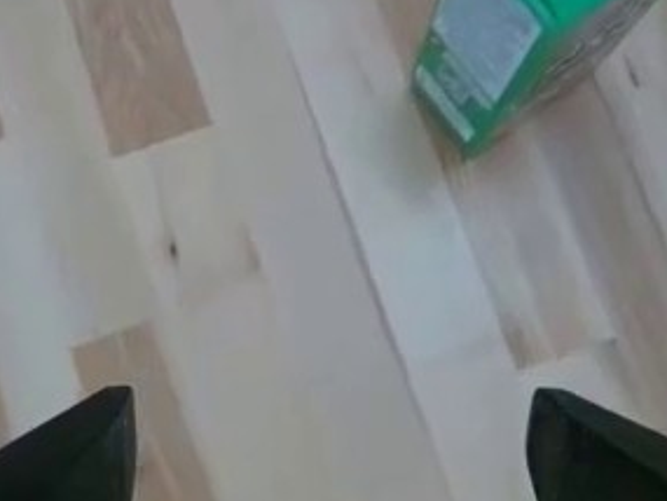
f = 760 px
Q1. Tell me the distance from the camera to the point at <443, 188>.
1) 33.7 centimetres 2) 48.2 centimetres
A1. 1)

Q2. So how far is the point at <97, 357> from the point at <148, 10>?
1) 5.6 centimetres 2) 16.0 centimetres 3) 7.9 centimetres 4) 11.3 centimetres
A2. 2)

Q3. Estimate the distance that separates the point at <443, 188> and the point at <66, 36>.
1) 18.5 centimetres 2) 8.8 centimetres 3) 4.2 centimetres 4) 38.9 centimetres
A3. 1)

Q4. What is the distance between the camera and the point at <97, 357>?
1) 31.9 centimetres 2) 51.4 centimetres 3) 12.3 centimetres 4) 19.8 centimetres
A4. 1)

Q5. How far off is the point at <424, 15> from whoever took this picture?
1) 35.2 centimetres 2) 20.6 centimetres
A5. 1)

Q6. Estimate the camera's range to the point at <333, 495>.
1) 31.3 centimetres 2) 7.4 centimetres 3) 64.1 centimetres 4) 15.3 centimetres
A6. 1)

Q7. What depth does the camera see the point at <296, 375> at?
1) 67.1 centimetres 2) 32.1 centimetres 3) 97.1 centimetres 4) 46.4 centimetres
A7. 2)

